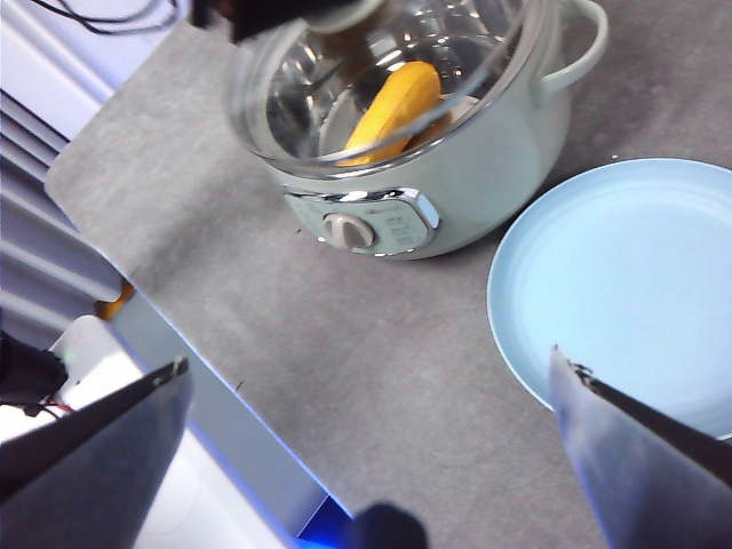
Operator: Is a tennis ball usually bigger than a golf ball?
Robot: Yes, a tennis ball is bigger than a golf ball.
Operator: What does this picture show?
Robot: A pale green electric pot with a yellow item inside and a glass lid held over it sits on a grey table beside a light blue plate, with gripper jaws at the bottom edges.
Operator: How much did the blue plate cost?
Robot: Can't tell from a photo.
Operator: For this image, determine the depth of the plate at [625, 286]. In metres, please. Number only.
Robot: 0.360
